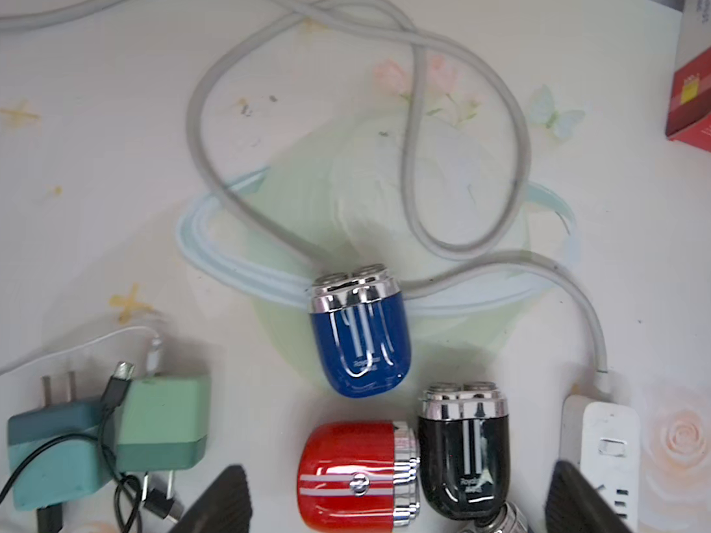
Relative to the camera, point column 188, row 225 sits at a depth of 29.6 cm.
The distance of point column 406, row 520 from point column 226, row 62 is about 29.7 cm.
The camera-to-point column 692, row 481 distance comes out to 28.8 cm.
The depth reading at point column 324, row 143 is 30.8 cm.
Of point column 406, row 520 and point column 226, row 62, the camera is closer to point column 406, row 520.
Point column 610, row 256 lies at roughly 30.6 cm from the camera.
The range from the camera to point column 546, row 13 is 33.1 cm.
